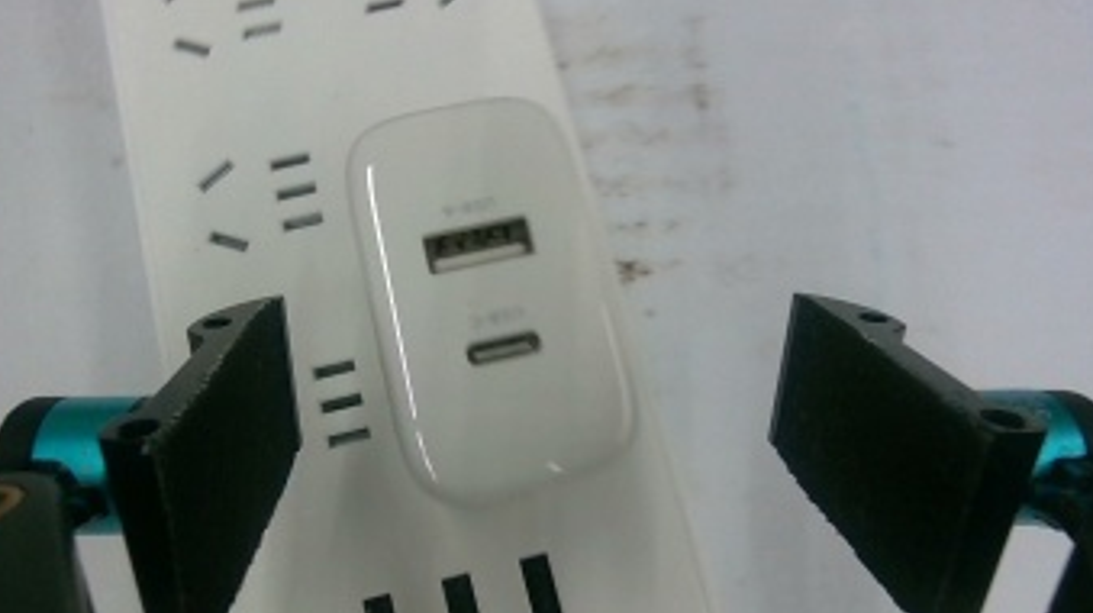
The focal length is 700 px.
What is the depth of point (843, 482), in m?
0.093
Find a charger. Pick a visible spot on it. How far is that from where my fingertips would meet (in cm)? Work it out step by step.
Where the fingertips would meet: pixel (534, 434), depth ≈ 11.2 cm
Charger: pixel (491, 291), depth ≈ 12.9 cm
Ahead = object depth - fingertip depth = 12.9 - 11.2 = 1.7 cm
Right of the fingertips ≈ -0.6 cm
Down from the fingertips ≈ -2.5 cm
Total distance = √(ahead² + right² + down²) = √(1.7² + (-0.6)² + (-2.5)²) = 3.1 cm
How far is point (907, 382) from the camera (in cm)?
8.0
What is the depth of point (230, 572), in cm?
8.6
